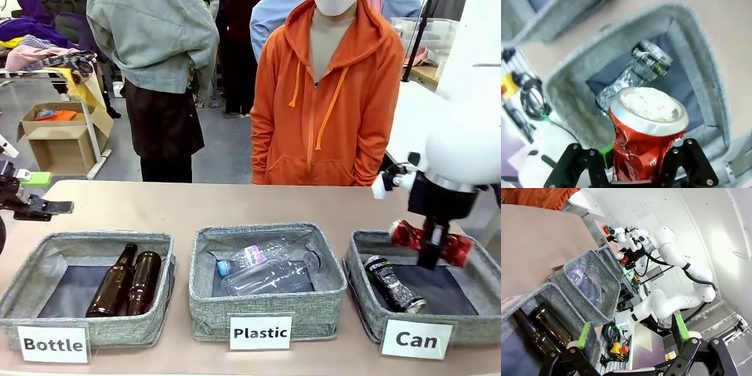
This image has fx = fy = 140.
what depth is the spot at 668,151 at about 103 millimetres
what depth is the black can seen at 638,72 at about 195 millimetres
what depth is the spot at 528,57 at about 239 millimetres
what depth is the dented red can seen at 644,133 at about 97 millimetres
